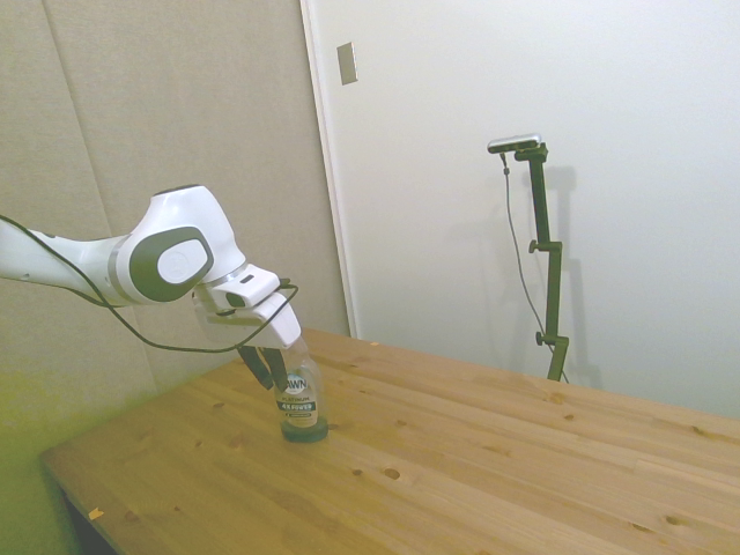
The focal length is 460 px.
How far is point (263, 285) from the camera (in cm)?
63.2
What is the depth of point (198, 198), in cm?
61.2
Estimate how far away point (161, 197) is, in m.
0.596
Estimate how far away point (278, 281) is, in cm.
65.3
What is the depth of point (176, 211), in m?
0.590
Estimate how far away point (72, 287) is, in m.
0.590
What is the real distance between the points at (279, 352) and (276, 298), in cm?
10.9
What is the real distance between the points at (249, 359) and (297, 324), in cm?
13.6
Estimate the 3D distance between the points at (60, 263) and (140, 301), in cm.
10.6
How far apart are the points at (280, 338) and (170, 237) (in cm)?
19.7
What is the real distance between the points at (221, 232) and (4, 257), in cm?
24.0
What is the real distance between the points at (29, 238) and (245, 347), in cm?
32.1
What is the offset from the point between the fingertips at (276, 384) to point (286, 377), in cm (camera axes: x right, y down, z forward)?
1.9, -1.6, -2.1
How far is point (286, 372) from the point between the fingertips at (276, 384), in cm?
3.8
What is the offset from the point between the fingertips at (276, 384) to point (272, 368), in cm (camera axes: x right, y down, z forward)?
0.1, -3.5, -4.1
